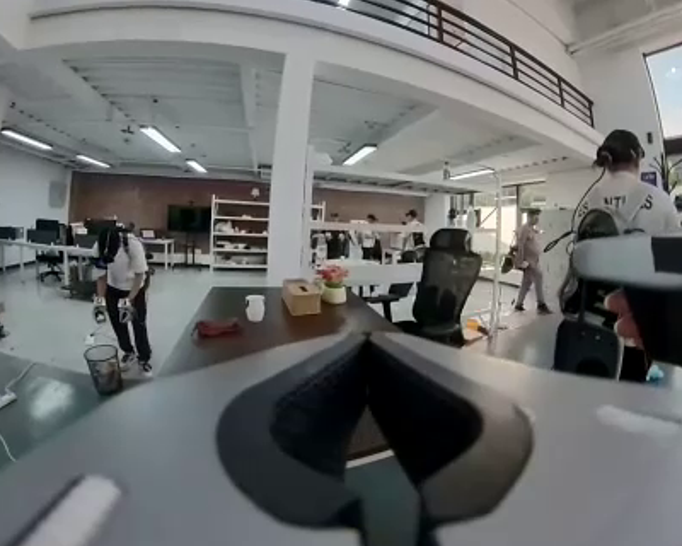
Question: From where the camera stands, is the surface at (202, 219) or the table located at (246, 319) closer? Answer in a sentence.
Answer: Of the table located at (246, 319) and the surface at (202, 219), the one nearer the lens is the table located at (246, 319).

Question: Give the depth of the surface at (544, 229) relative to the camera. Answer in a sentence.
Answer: Measured from the camera, the surface at (544, 229) is 3.89 m away.

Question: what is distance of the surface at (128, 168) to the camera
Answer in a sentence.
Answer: From the viewpoint of this photo, the surface at (128, 168) is 4.28 m away.

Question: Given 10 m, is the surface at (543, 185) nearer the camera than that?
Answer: Yes

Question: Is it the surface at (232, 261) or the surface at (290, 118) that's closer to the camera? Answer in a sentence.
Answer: In the comparison between the surface at (232, 261) and the surface at (290, 118), the closer to the camera is the surface at (290, 118).

